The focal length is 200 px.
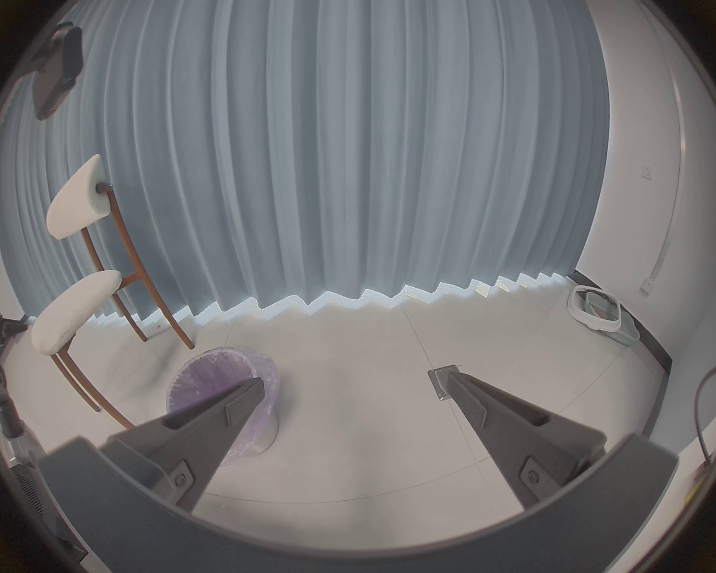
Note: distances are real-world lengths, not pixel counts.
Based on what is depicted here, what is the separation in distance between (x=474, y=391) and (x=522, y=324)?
1048 millimetres

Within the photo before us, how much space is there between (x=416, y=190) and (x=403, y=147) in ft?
0.56

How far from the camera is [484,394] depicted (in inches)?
2.68

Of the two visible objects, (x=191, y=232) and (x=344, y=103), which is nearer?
(x=344, y=103)

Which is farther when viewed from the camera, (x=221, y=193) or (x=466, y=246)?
(x=466, y=246)

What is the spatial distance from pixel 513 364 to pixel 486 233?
58.7cm

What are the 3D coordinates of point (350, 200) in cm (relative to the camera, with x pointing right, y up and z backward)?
(-2.6, 31.0, -68.7)

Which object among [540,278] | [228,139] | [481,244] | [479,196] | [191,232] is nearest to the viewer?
[228,139]

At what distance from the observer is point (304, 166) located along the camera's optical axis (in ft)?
2.01

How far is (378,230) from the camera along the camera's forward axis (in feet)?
2.62

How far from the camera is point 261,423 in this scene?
34.1 centimetres

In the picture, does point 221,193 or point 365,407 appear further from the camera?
point 221,193

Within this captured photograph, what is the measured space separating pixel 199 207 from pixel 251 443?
78.7cm

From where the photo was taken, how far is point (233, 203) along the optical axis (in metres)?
0.60

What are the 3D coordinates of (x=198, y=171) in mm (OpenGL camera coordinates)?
(-591, 422, -548)

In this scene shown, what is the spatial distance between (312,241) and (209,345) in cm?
63.5

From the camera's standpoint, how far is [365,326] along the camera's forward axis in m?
0.83

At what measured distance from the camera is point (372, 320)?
0.86 meters

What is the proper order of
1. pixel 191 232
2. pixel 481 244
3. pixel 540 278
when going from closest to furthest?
pixel 191 232 → pixel 481 244 → pixel 540 278

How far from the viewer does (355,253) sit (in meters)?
0.81

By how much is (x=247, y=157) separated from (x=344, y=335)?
0.76 meters

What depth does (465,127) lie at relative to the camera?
0.57 m

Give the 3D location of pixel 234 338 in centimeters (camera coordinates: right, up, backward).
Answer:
(-52.9, -22.6, -76.1)
